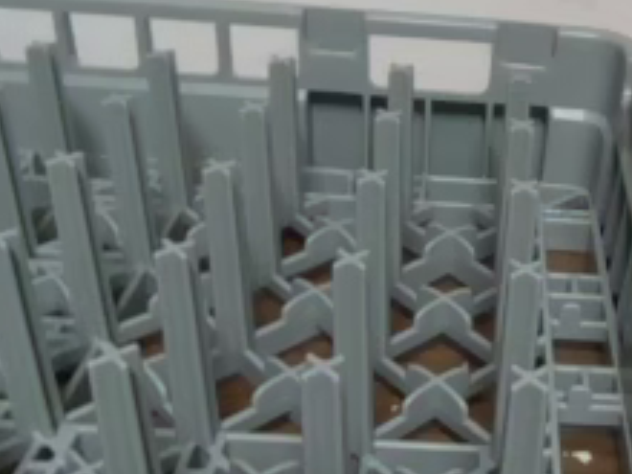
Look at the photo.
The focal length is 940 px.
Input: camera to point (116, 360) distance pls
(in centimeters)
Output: Approximately 24.6cm.
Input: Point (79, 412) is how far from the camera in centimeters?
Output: Approximately 34.5cm.
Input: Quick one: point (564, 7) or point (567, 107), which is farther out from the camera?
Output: Point (564, 7).
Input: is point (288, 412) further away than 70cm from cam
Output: No.
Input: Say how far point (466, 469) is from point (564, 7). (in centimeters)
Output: Approximately 34.9cm.
